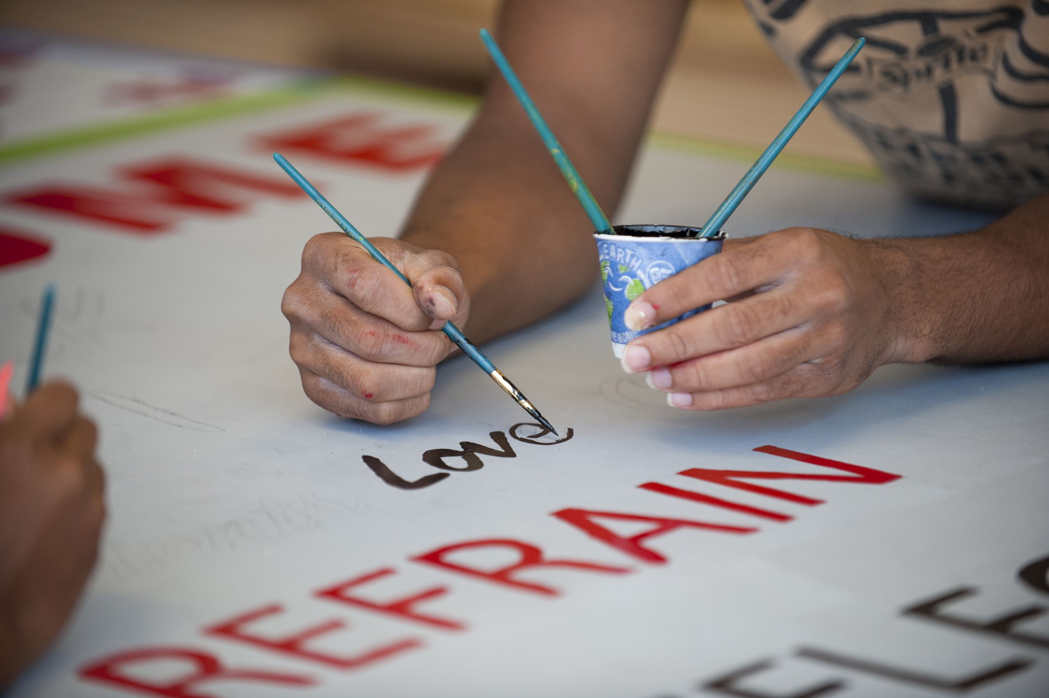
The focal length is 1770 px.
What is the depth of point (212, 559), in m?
0.672
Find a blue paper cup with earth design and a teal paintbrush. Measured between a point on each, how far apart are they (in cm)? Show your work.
Blue paper cup with earth design: at (646, 268), depth ≈ 68.8 cm
Teal paintbrush: at (390, 266), depth ≈ 73.1 cm
Gap across the image ≈ 10.3 cm
Depth gap = 73.1 − 68.8 = 4.3 cm
Straight-line distance = √(gap across the image² + depth gap²) = √(10.3² + 4.3²) = 11.2 cm
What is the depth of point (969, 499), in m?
0.706
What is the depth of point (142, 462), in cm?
75.3
